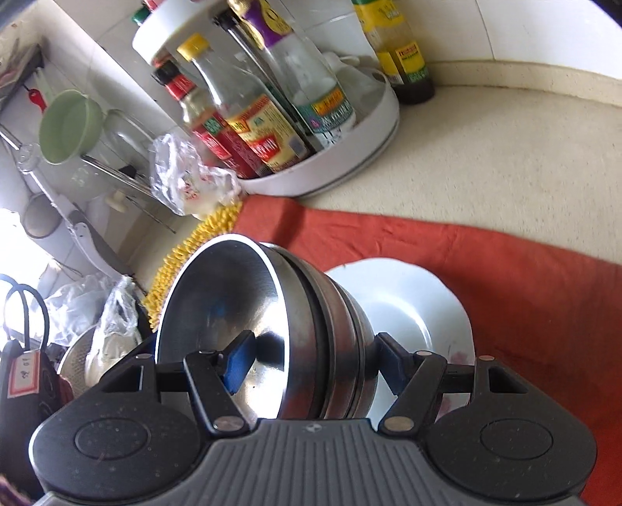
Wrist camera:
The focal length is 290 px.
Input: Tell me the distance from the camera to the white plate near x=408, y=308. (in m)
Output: 0.217 m
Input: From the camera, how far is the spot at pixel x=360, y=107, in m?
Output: 0.347 m
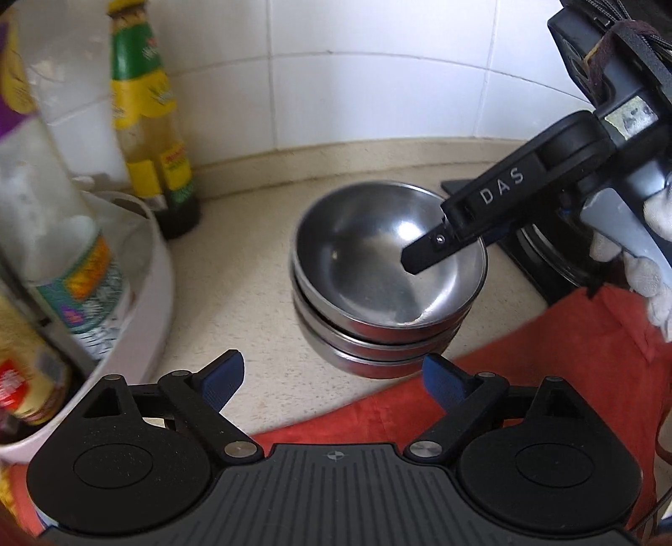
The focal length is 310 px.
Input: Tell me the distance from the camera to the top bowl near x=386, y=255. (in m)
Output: 0.228 m
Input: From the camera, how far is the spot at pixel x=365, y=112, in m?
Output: 0.376 m
